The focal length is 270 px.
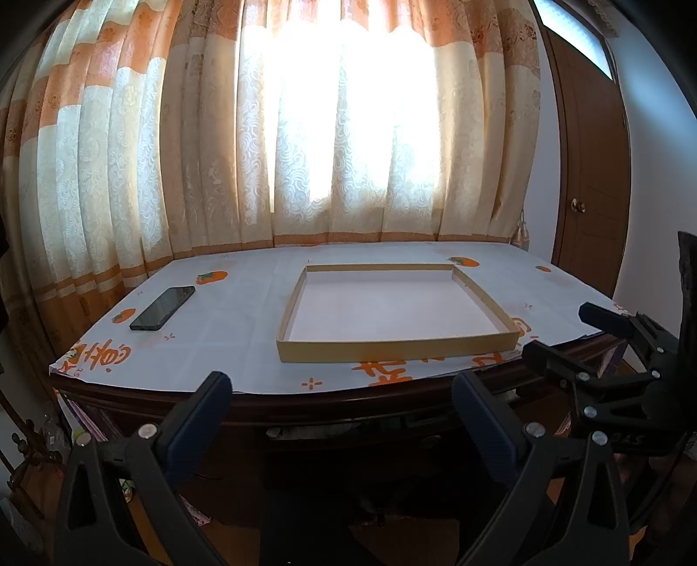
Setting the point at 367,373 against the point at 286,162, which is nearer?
the point at 367,373

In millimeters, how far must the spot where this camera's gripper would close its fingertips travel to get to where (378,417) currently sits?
170

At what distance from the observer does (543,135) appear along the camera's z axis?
0.670 meters

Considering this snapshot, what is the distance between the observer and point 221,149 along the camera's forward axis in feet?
1.931

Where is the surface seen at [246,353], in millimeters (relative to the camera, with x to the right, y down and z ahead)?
(-117, 69, 310)

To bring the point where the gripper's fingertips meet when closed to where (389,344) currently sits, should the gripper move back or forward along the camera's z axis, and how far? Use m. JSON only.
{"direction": "forward", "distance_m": 0.155}

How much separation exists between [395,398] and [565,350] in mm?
283

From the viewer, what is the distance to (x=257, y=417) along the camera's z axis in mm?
256

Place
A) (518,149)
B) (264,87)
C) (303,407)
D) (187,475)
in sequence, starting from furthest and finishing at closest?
(518,149) > (264,87) > (303,407) > (187,475)

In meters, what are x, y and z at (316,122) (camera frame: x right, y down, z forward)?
(-0.064, -0.464, 0.590)

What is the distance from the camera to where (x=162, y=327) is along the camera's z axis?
0.364 meters

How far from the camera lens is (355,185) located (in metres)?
0.690

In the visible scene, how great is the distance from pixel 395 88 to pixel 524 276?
1.990 feet

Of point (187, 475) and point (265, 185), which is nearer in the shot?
point (187, 475)

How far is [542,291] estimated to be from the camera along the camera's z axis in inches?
17.79

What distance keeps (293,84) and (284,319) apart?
618mm

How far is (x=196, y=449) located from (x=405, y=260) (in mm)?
609

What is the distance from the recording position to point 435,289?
47.2cm

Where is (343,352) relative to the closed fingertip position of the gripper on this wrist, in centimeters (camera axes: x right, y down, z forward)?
(0.2, 2.5, 16.0)

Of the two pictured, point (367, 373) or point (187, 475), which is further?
point (367, 373)

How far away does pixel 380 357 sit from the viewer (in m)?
0.293

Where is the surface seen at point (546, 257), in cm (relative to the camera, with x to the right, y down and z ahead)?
(90.9, -17.9, 91.1)

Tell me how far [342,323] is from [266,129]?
0.567 m

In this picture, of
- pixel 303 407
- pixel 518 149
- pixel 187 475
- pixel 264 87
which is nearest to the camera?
pixel 187 475

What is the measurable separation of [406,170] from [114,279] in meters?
0.982

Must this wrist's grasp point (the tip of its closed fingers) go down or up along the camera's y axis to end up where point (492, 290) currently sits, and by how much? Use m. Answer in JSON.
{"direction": "up", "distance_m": 0.049}

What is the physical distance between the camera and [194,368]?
0.919ft
